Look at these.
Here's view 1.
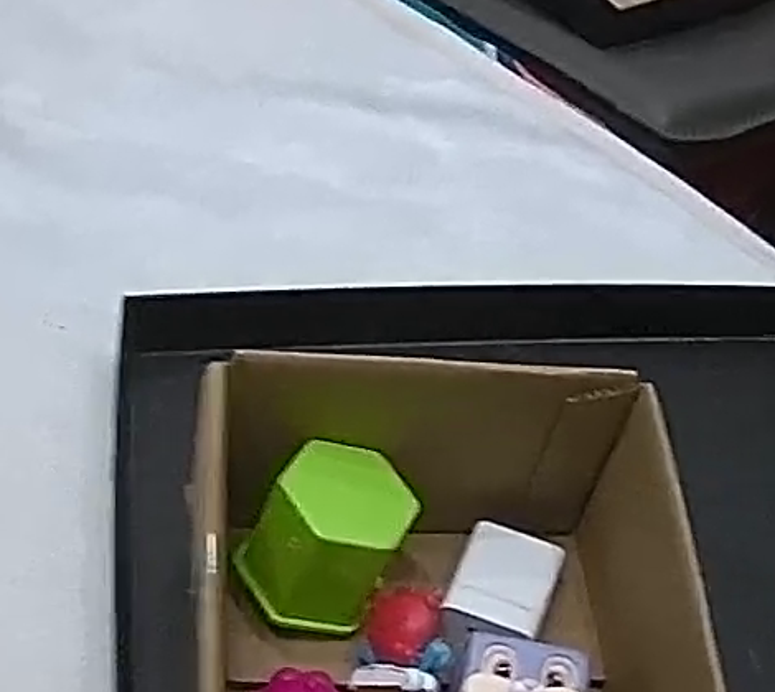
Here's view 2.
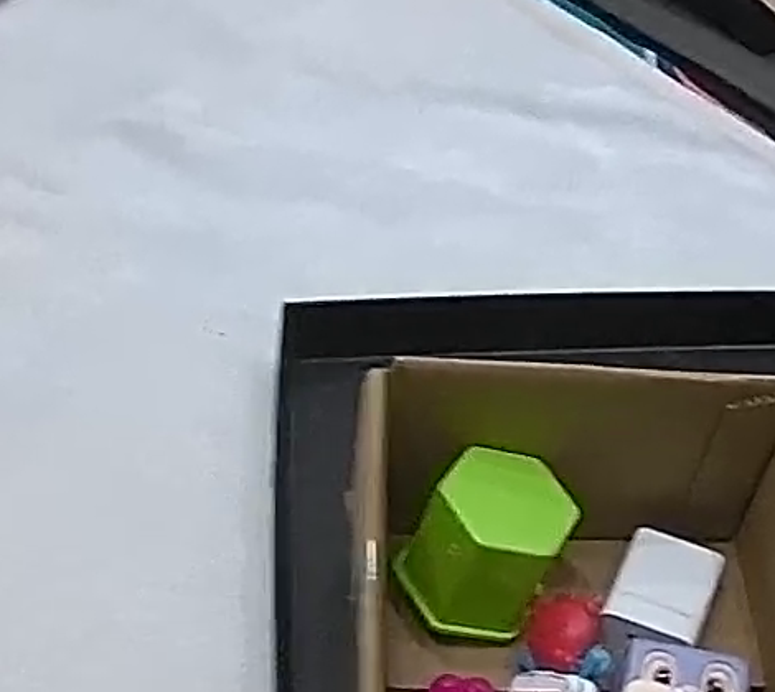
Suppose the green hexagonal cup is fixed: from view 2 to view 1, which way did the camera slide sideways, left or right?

right

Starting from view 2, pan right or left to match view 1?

right

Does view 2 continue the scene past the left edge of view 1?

yes

